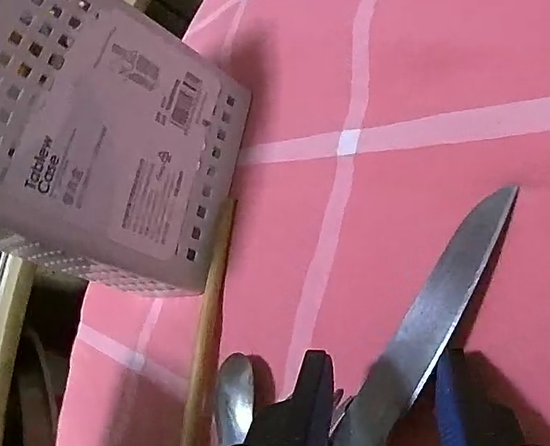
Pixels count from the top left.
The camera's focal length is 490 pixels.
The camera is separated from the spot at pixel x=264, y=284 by 7 inches.
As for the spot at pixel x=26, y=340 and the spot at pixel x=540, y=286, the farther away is the spot at pixel x=26, y=340.
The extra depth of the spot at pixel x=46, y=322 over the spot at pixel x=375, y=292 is 21 inches.
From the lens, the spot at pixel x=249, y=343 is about 7 inches away.
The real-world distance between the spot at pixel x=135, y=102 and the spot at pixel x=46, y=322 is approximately 23 inches.
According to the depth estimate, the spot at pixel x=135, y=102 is 8 inches from the camera.
